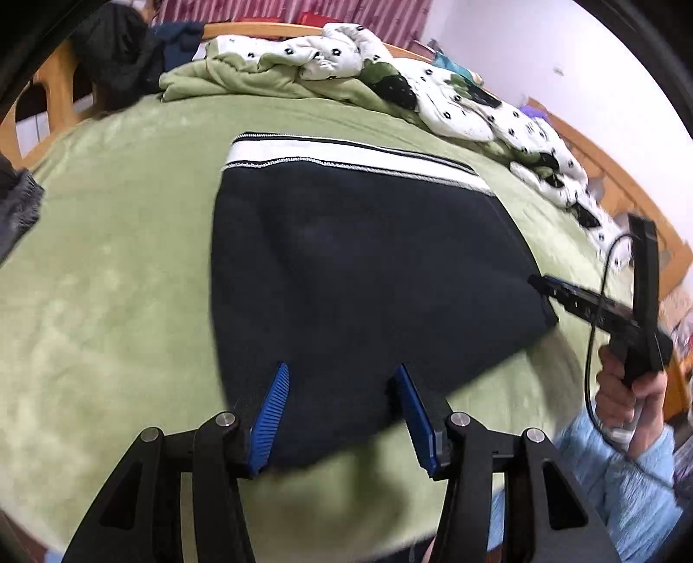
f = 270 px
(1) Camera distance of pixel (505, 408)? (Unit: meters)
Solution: 0.170
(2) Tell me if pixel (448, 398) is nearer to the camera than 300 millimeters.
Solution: Yes.
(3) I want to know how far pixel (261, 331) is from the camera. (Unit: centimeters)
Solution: 14.5
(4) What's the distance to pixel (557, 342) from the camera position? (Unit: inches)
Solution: 9.3
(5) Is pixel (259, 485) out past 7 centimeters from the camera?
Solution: Yes.
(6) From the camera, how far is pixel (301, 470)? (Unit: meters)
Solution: 0.118
